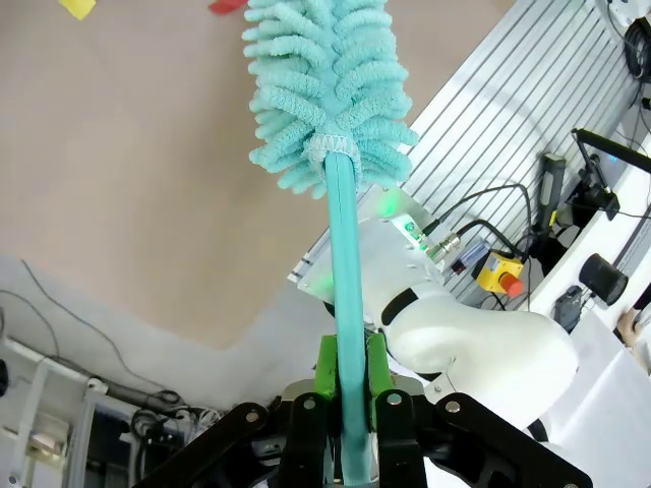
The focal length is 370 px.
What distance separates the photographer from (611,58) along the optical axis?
573 mm

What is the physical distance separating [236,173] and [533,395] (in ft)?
1.241

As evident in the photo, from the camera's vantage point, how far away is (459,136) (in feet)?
1.884

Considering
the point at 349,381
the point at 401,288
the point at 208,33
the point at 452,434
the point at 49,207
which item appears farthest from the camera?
the point at 401,288

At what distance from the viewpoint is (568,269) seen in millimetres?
669

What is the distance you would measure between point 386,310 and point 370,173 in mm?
337

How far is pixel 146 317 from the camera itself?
1.396ft

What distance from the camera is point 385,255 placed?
1.731 ft

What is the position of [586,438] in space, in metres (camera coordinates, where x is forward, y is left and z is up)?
(0.575, -0.548, -0.403)

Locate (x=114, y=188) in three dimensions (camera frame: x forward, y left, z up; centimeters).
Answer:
(33.8, 22.6, 6.4)

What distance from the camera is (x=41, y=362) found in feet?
4.352

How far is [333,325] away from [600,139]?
1.412 meters

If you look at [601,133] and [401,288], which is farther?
[601,133]

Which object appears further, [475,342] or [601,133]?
[601,133]

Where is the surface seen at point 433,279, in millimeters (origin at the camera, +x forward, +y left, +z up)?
(495, -144, -40)

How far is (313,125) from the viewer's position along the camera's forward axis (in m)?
0.125

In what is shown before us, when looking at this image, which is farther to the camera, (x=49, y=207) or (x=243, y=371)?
(x=243, y=371)

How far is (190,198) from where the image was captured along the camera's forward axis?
369mm

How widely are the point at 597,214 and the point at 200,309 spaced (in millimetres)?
768

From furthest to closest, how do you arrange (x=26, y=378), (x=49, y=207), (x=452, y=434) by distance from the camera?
(x=26, y=378) > (x=49, y=207) > (x=452, y=434)

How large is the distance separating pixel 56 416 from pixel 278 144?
2.278 meters

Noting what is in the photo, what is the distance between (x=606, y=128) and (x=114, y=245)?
98.3 cm

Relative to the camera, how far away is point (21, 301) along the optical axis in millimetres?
1203
